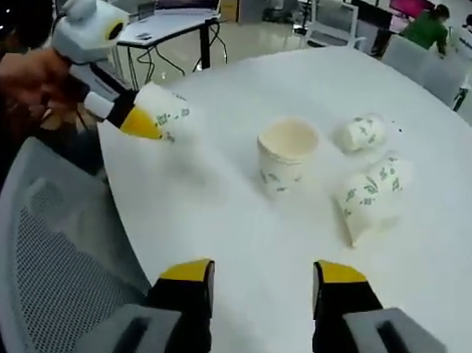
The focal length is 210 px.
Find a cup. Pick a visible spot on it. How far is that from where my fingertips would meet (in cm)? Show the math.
Where the fingertips would meet: pixel (279, 245), depth ≈ 12.8 cm
Cup: pixel (286, 143), depth ≈ 23.2 cm
Ahead = object depth − fingertip depth = 23.2 − 12.8 = 10.4 cm
Right of the fingertips ≈ 1.6 cm
Down from the fingertips ≈ -7.3 cm
Distance = √(ahead² + right² + down²) = √(10.4² + 1.6² + (-7.3)²) = 12.8 cm
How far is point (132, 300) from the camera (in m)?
0.17
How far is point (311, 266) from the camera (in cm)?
23.3
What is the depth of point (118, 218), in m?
0.25
